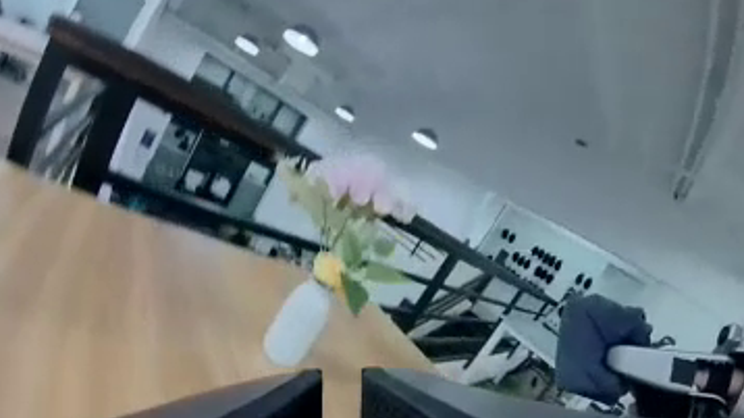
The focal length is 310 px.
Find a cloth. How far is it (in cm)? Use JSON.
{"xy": [593, 323], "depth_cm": 21.1}
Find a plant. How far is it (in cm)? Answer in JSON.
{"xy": [343, 194], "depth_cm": 37.8}
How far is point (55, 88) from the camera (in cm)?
45.5
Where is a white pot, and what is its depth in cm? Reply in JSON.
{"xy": [302, 317], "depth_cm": 39.4}
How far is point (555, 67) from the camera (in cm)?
304.8
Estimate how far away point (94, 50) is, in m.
0.43
